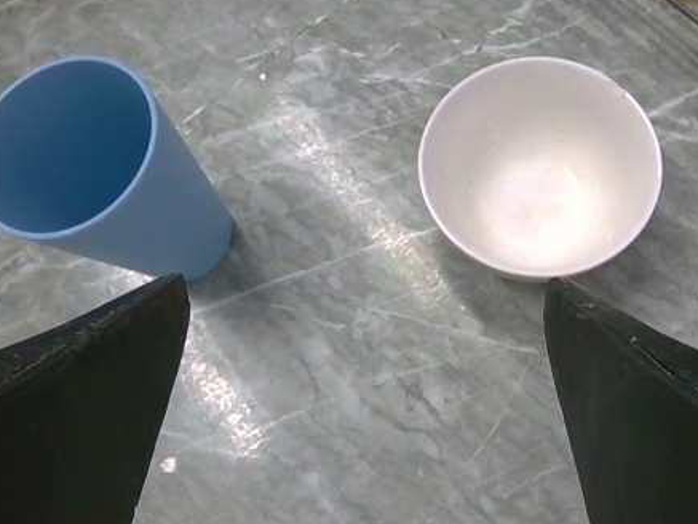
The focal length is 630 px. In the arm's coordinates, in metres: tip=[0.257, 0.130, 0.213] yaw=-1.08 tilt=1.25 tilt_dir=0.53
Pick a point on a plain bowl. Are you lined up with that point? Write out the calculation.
Plain bowl: at (540, 163)
Going straight down, the gripper lands at: (427, 388)
Error right in the image ≈ 0.069 m
Error up in the image ≈ 0.122 m
Image right, in the arm's axes = (cos(yaw), sin(yaw)) = (cos(-1.08), sin(-1.08)) = (0.471, -0.882)
Image up, in the arm's axes = (-sin(yaw), cos(yaw)) = (0.882, 0.471)
Move = error right × image right + error up × image up = 0.069 × (0.471, -0.882) + 0.122 × (0.882, 0.471) = (0.140, -0.003) m
Target = tip + move = (0.257, 0.130) + (0.140, -0.003) = (0.397, 0.127) m
Length of the move = √(0.140² + (-0.003)²) = 0.140 m
Lined up (within 0.02 m)? 0.140 ≥ 0.02, so no
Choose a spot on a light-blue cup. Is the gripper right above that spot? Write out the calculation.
Light-blue cup: at (82, 170)
Going straight down, the gripper lands at: (427, 388)
Error right in the image ≈ -0.173 m
Error up in the image ≈ 0.105 m
Image right, in the arm's axes = (cos(yaw), sin(yaw)) = (cos(-1.08), sin(-1.08)) = (0.471, -0.882)
Image up, in the arm's axes = (-sin(yaw), cos(yaw)) = (0.882, 0.471)
Move = error right × image right + error up × image up = -0.173 × (0.471, -0.882) + 0.105 × (0.882, 0.471) = (0.011, 0.202) m
Target = tip + move = (0.257, 0.130) + (0.011, 0.202) = (0.268, 0.332) m
Length of the move = √(0.011² + 0.202²) = 0.202 m
Lined up (within 0.02 m)? 0.202 ≥ 0.02, so no
